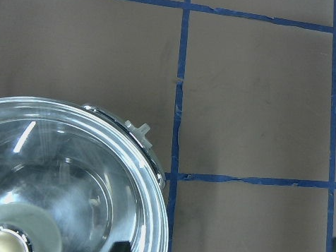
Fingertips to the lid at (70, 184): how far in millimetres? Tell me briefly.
Right now, the lid at (70, 184) is 275 mm from the gripper tips.
